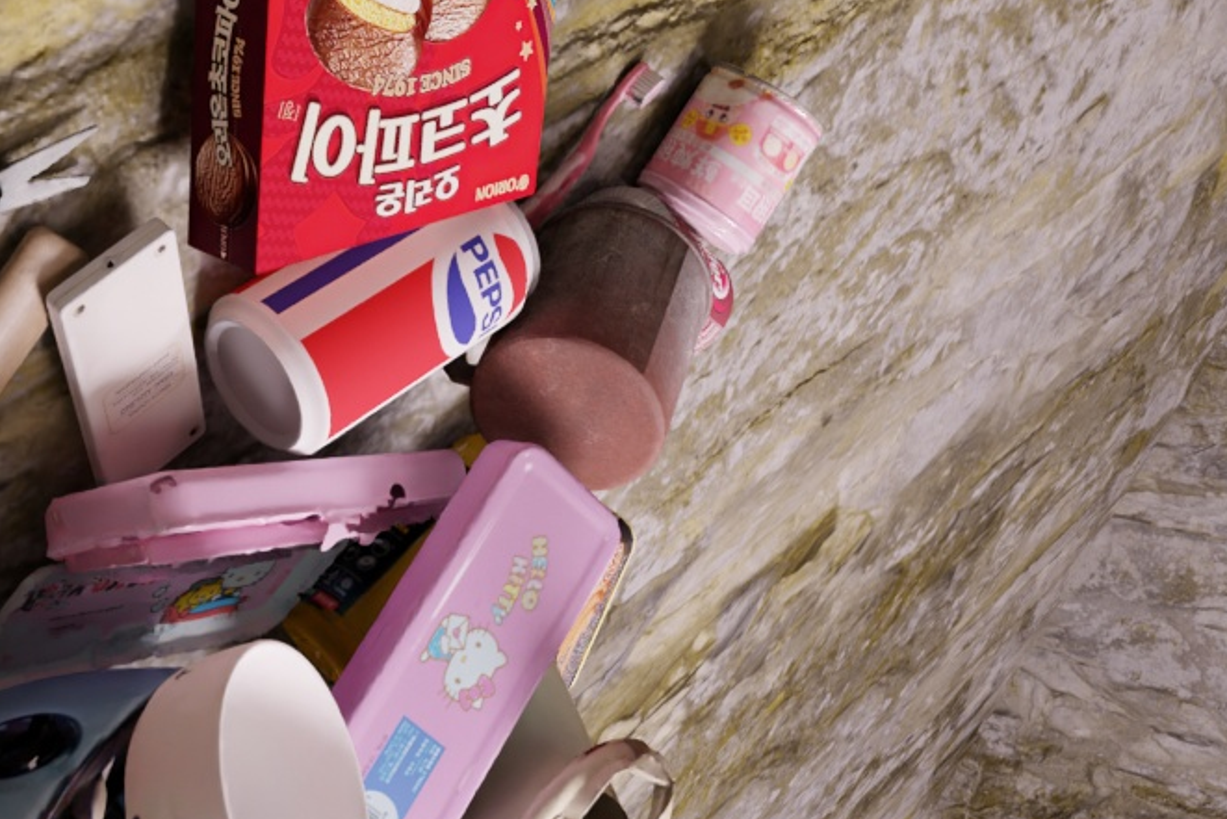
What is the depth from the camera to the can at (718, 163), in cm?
86.1
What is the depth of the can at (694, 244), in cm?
86.5
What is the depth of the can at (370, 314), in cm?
69.2
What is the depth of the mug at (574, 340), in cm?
77.0
